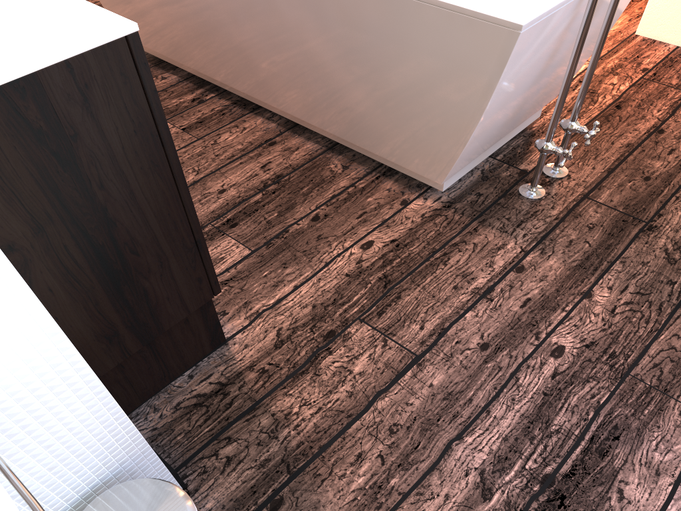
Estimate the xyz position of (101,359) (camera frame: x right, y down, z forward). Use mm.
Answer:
(-502, 169, 1238)

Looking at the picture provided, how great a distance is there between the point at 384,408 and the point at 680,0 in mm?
2352

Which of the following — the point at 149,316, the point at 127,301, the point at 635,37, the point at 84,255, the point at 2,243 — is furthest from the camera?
the point at 635,37

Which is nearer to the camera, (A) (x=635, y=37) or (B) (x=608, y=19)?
(B) (x=608, y=19)

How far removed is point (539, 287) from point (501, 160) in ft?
2.01

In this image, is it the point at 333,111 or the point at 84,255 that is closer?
the point at 84,255

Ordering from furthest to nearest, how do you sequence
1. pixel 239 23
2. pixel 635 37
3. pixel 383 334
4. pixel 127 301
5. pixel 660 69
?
pixel 635 37
pixel 660 69
pixel 239 23
pixel 383 334
pixel 127 301

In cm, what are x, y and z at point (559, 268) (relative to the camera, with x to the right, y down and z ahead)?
(65, -3, 174)

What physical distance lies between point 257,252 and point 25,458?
103 centimetres

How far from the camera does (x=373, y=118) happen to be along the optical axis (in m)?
1.87

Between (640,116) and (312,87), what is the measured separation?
130 centimetres

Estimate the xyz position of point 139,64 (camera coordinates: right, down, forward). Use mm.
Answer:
(-316, -338, 929)

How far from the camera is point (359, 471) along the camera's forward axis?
4.41 feet

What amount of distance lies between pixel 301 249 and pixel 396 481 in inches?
30.6

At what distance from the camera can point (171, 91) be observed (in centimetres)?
251

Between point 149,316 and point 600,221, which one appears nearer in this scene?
point 149,316

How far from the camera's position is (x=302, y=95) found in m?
2.04

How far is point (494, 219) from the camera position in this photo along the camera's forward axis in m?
1.89

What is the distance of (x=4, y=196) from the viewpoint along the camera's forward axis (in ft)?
2.87

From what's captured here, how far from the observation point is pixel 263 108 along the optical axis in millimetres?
2402

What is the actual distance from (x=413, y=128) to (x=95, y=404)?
4.02 feet

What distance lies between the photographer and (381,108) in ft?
5.93

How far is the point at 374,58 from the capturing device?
5.55 ft
